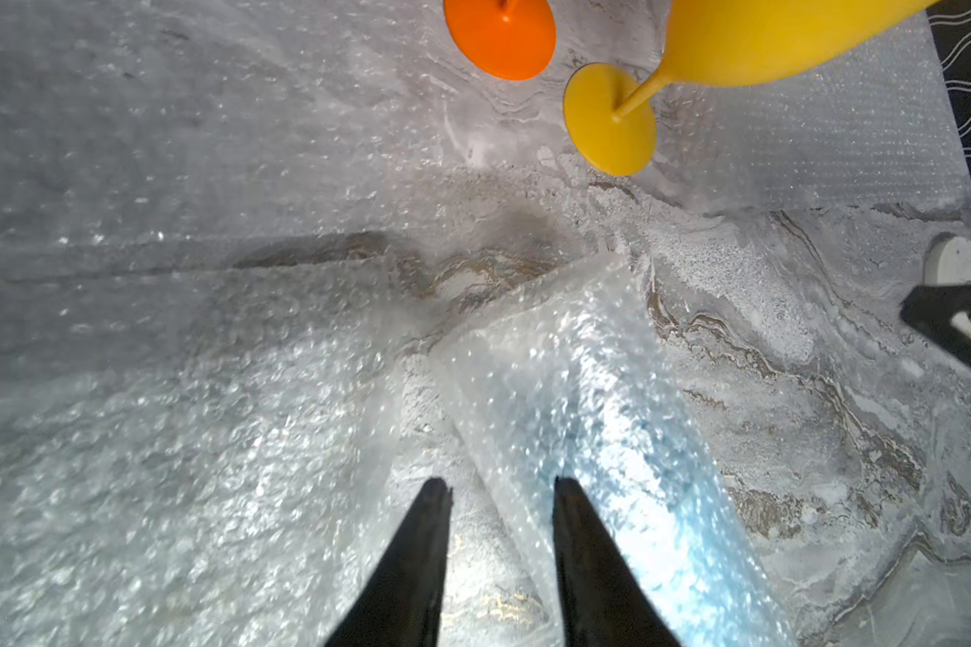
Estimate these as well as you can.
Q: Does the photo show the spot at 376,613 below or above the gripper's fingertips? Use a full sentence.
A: In the photo, the spot at 376,613 is below the gripper's fingertips.
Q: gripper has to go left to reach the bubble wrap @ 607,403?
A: No
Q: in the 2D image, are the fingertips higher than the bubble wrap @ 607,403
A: No.
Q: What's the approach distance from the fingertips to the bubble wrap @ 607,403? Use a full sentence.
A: The fingertips would draw level with the bubble wrap @ 607,403 after a forward move of 0.070 m.
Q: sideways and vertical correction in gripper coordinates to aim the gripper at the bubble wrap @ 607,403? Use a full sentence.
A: It's 0.043 m right and 0.034 m down in the gripper's frame.
